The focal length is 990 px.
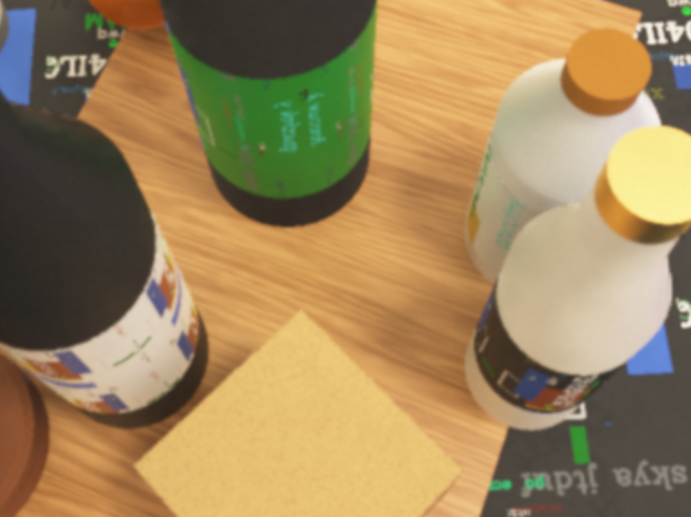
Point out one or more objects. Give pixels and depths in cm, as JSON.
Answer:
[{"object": "box", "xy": [299, 476], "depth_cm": 39.5}]

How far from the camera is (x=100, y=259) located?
12.31 inches

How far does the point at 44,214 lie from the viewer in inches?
11.38

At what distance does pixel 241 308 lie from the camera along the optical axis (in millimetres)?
509

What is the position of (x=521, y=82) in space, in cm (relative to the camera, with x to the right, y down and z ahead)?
(7.3, -7.3, 40.9)

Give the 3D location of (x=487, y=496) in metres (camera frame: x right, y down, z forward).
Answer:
(0.067, 0.112, 0.480)

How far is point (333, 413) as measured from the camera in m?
0.404

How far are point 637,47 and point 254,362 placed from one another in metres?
0.193

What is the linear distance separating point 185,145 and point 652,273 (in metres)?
0.293

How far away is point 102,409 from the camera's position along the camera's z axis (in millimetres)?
442

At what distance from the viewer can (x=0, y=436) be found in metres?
0.452

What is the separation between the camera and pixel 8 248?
29.0cm

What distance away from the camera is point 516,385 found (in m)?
0.423
